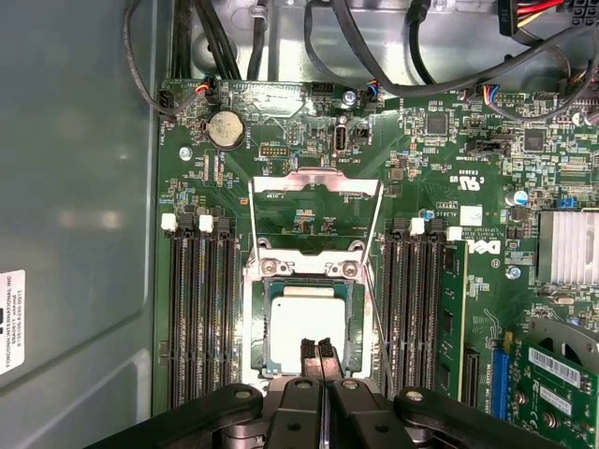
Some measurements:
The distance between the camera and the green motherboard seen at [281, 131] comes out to 220 millimeters.
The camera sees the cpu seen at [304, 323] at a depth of 213 millimeters.
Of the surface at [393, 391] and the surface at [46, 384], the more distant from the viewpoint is the surface at [393, 391].
